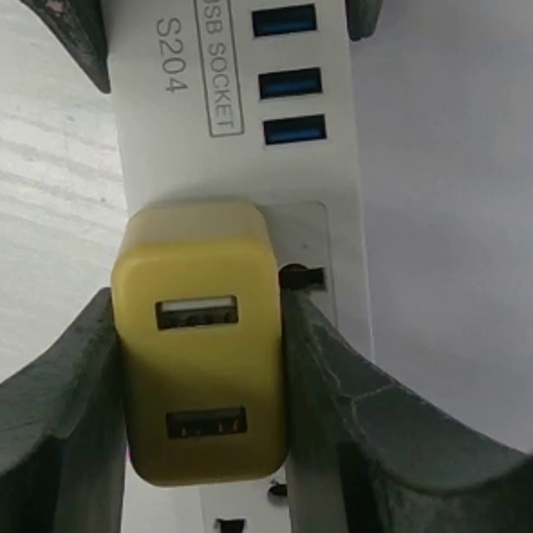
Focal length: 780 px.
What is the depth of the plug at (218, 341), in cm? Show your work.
Actual size ≈ 2.4 cm
Opposite edges: (123, 349), (278, 337)
Size in pixels = √((278 - 123)² + (349 - 337)²) = 155 px
Distance = focal length · actual size / size in pixels = 780 · 2.4 / 155 = 12.1 cm
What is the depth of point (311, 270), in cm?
16.2
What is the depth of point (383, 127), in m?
0.187
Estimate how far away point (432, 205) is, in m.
0.190
